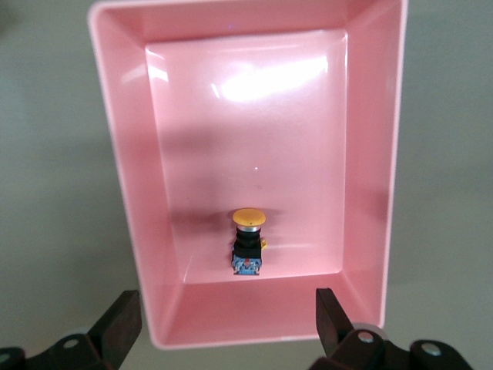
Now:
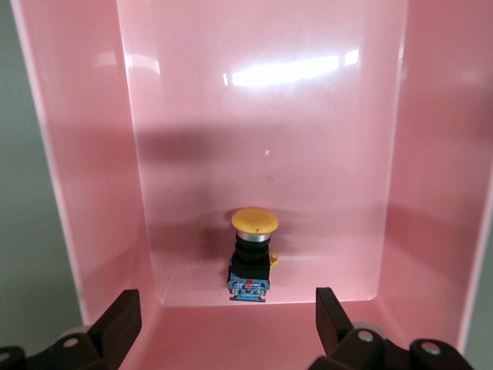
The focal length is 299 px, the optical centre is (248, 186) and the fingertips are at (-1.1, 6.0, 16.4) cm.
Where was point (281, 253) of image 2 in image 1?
[269, 239]
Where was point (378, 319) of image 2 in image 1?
[343, 288]
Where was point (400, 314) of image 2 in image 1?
[357, 281]
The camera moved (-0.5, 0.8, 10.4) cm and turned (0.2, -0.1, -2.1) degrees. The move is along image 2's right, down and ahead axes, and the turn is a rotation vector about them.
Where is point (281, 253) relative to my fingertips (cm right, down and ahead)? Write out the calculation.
Match in image 1: (269, 239)
Lens distortion: small, but the shift is too small to rely on once the turn is undone
Estimated depth ≈ 28.1 cm
Right of the camera = (x - centre x) × depth / focal length = (281 - 248) × 28.1 / 299 = 3.1 cm
Down from the camera = (y - centre y) × depth / focal length = (253 - 186) × 28.1 / 299 = 6.3 cm
Offset = (right, down, depth) - fingertips = (3.1, 6.3, 28.1) - (-1.1, 6.0, 16.4) = (4.2, 0.3, 11.7) cm
Between the fingers? no
